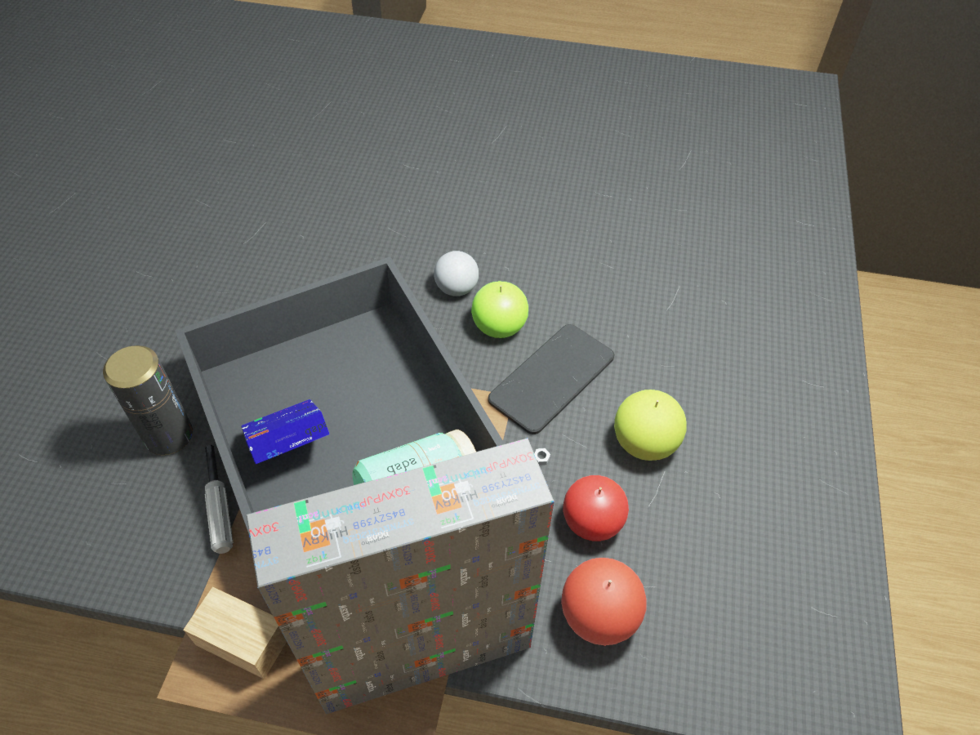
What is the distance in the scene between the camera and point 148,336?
1002mm

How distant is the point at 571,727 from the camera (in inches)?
51.41

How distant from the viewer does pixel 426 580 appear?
0.578m

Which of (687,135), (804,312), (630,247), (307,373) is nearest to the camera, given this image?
(307,373)

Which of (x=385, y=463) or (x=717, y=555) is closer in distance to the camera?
(x=385, y=463)

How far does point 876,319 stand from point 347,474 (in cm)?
141.8

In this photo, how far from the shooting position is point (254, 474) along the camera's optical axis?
34.80 inches

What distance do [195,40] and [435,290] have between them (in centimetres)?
71.9

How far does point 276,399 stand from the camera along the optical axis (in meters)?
0.943

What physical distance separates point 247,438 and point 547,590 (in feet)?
1.110

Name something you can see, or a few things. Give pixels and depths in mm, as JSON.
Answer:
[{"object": "block", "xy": [236, 632], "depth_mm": 740}, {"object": "screwdriver", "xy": [217, 507], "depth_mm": 839}]

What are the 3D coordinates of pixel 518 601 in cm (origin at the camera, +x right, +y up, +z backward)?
(2.3, -19.2, -66.9)

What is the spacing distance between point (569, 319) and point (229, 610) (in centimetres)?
52.2

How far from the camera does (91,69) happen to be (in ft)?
4.400

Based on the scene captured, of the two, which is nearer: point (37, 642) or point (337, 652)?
point (337, 652)

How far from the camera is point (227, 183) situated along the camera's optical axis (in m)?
1.176

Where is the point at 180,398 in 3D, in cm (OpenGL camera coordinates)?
(-35.8, -3.6, -94.6)

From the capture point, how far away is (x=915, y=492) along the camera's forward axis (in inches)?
61.91
